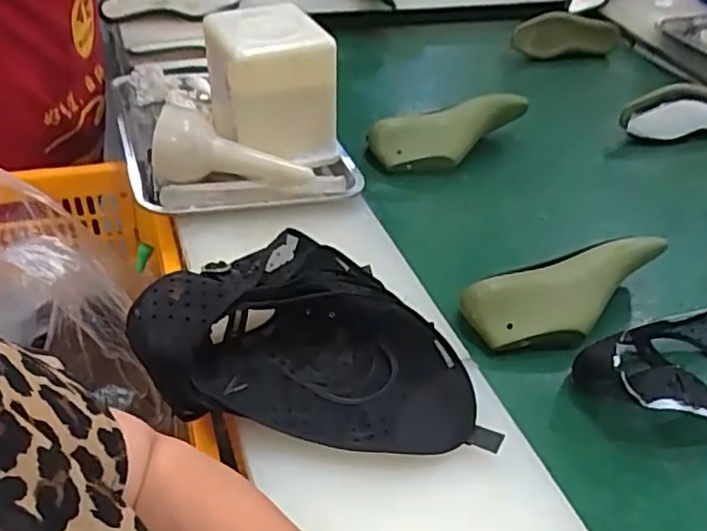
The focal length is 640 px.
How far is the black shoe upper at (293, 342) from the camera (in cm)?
59.7
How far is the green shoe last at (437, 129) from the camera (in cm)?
100.3
